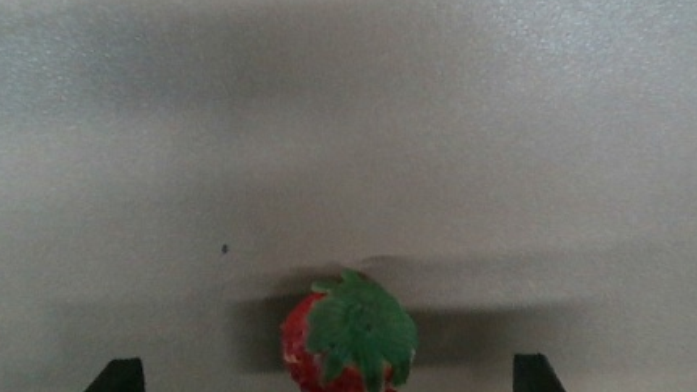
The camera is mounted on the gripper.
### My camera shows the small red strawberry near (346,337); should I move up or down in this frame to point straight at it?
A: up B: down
A: up

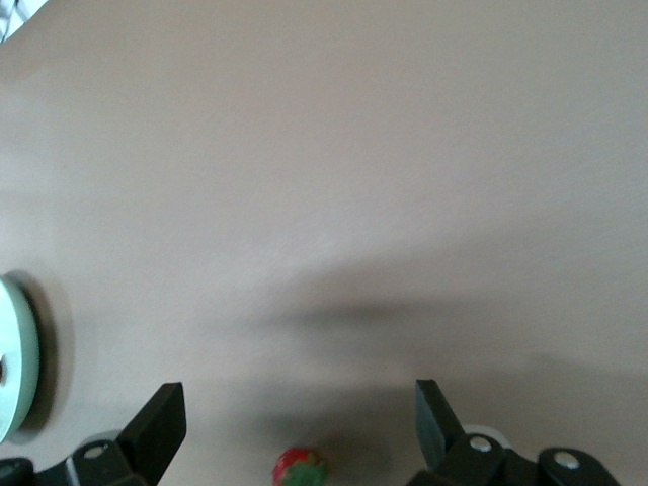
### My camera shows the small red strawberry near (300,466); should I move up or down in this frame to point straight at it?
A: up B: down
B: down

